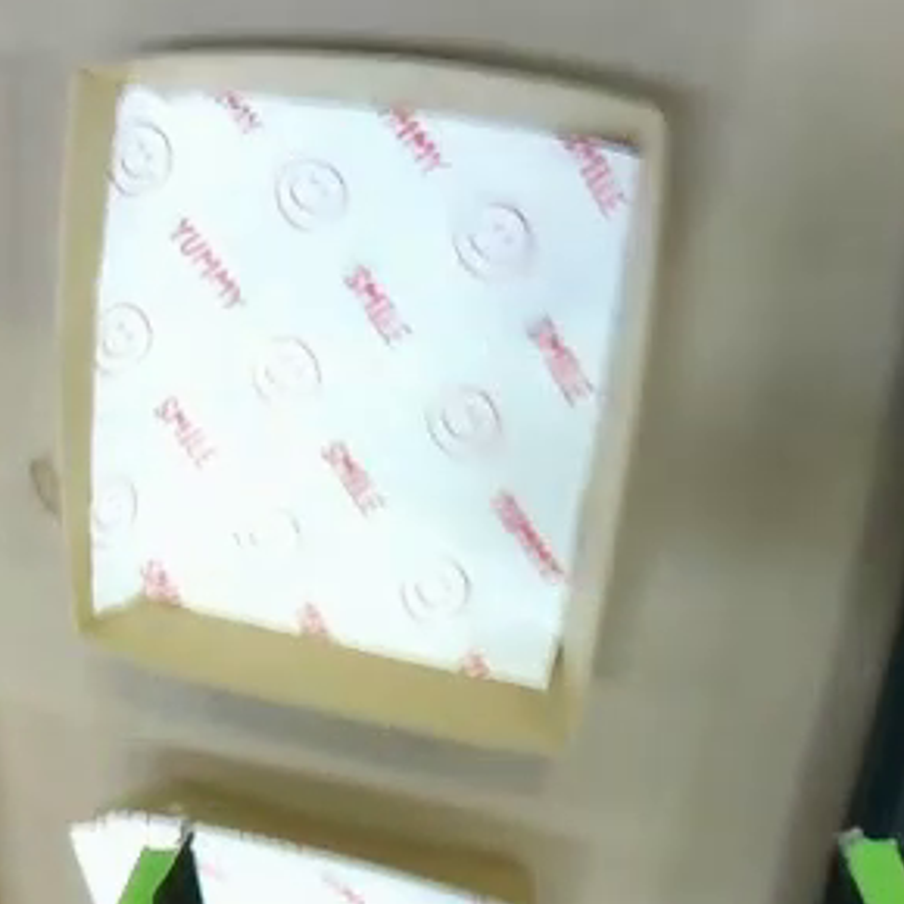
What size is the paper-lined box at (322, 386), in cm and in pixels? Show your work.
True size ≈ 13.8 cm
Edges: (67, 353), (635, 428)
Size in pixels = √((635 - 67)² + (428 - 353)²) = 573 px
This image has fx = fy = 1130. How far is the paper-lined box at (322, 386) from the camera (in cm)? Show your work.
Distance from the camera = focal length · true size / size in pixels = 1130 · 13.8 / 573 = 27.2 cm
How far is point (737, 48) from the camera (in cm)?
22.4
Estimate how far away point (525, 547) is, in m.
0.277
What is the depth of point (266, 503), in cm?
28.7
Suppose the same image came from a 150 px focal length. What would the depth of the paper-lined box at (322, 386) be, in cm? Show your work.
Distance from the camera = focal length · true size / size in pixels = 150 · 13.8 / 573 = 3.6 cm
